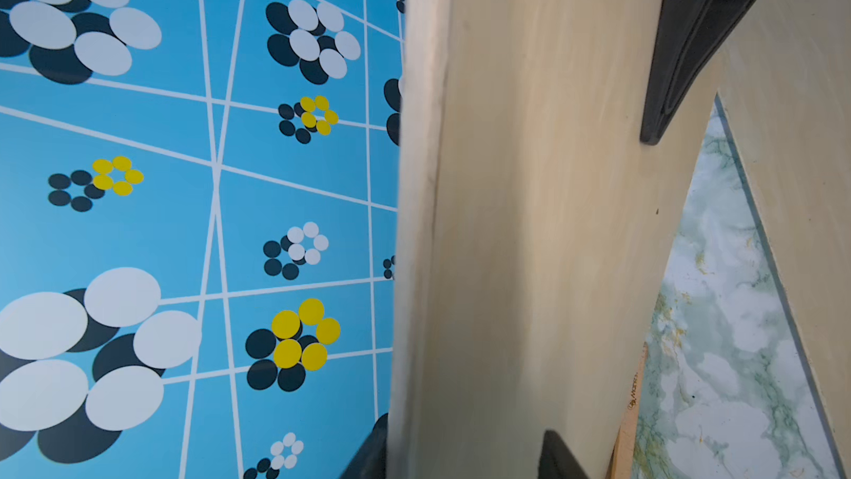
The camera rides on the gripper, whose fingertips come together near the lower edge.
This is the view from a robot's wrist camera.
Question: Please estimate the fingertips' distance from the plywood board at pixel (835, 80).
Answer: 394 millimeters in a straight line.

